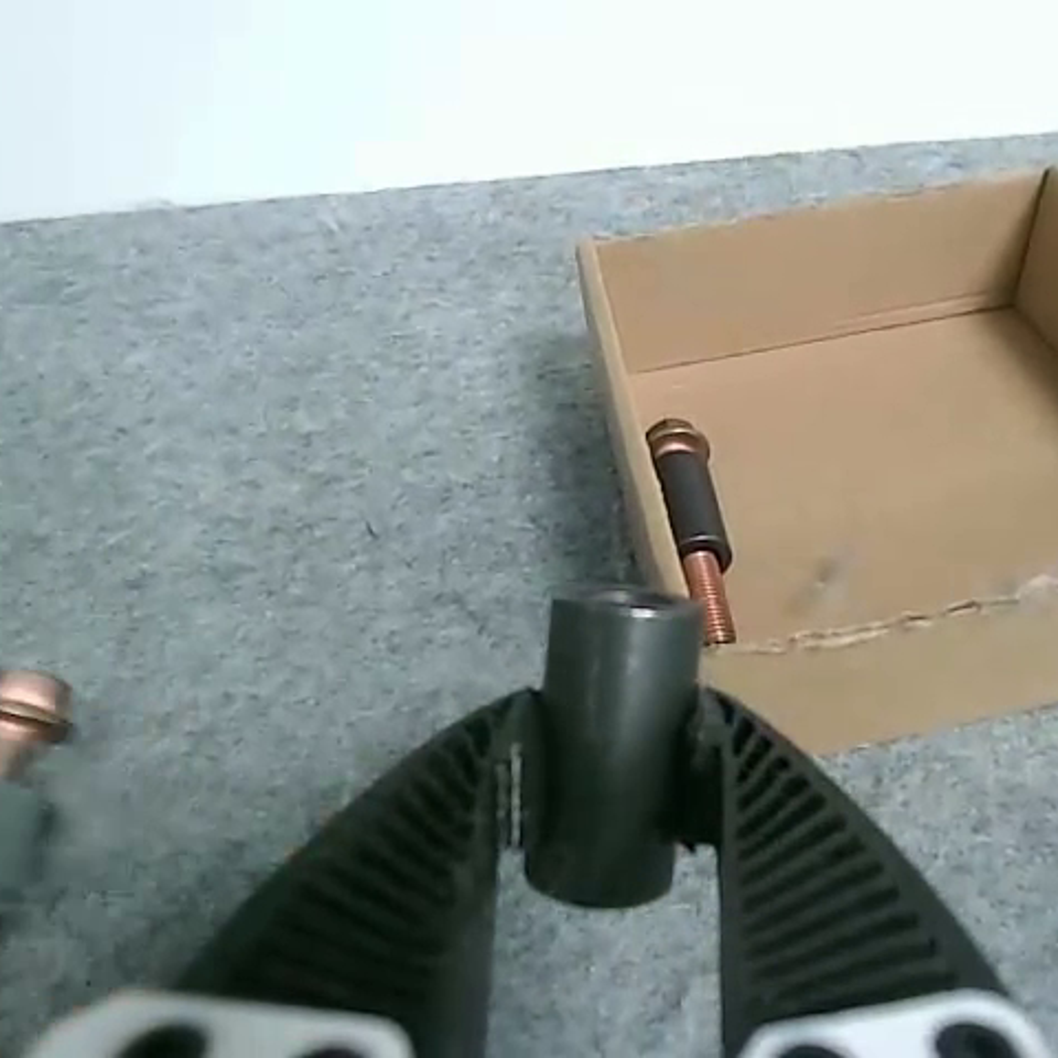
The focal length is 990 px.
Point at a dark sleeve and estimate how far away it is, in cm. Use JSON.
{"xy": [605, 649], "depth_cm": 10.9}
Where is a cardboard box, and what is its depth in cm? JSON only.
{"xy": [990, 629], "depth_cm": 20.0}
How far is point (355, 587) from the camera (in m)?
0.27
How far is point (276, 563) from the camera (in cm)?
27.7
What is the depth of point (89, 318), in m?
0.37
